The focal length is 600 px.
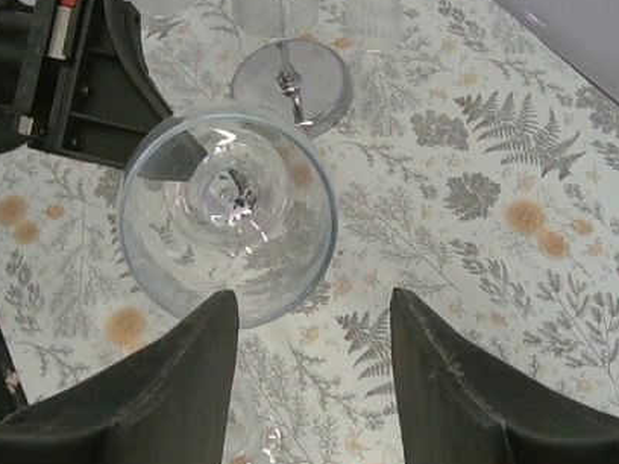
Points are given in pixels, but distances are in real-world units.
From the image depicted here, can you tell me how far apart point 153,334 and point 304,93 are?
319 millimetres

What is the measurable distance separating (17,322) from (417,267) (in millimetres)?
420

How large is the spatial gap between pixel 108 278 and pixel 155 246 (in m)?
0.51

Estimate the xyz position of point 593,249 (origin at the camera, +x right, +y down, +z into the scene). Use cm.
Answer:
(28.6, 1.8, 59.2)

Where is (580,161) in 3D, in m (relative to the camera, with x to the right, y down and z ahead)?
(0.295, -0.077, 0.641)

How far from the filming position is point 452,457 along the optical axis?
8.1 centimetres

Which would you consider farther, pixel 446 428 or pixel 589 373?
pixel 589 373

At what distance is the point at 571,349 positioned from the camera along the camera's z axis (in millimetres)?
550

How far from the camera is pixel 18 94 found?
31.3 cm

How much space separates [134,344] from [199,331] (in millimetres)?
521

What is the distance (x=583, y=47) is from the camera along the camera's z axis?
69.5 cm

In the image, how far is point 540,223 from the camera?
0.61 metres

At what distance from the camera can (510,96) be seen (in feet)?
2.27

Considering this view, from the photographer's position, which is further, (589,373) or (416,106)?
(416,106)

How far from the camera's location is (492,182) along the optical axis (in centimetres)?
64.0

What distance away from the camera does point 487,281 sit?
23.20 inches

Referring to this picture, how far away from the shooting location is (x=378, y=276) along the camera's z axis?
1.983 ft

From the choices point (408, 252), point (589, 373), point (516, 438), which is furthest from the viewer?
point (408, 252)

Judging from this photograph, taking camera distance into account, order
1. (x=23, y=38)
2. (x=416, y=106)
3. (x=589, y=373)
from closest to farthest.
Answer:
(x=23, y=38) < (x=589, y=373) < (x=416, y=106)

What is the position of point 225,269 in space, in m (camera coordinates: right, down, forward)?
(-0.023, 0.010, 0.166)

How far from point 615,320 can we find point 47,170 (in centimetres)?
64.1

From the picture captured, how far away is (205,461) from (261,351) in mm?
480
